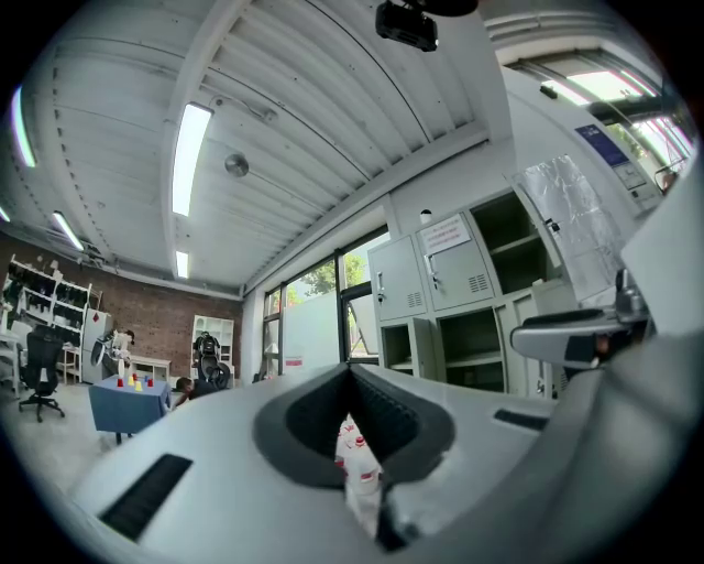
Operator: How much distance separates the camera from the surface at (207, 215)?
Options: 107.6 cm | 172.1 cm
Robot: 172.1 cm
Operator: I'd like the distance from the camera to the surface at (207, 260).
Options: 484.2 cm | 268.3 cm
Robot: 268.3 cm
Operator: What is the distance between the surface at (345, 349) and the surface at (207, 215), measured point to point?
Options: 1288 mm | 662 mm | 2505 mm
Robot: 2505 mm
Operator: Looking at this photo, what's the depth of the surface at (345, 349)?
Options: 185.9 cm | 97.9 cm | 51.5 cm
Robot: 185.9 cm
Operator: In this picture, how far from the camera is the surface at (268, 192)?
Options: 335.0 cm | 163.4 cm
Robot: 163.4 cm
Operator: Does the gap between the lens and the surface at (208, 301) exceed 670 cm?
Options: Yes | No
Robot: No
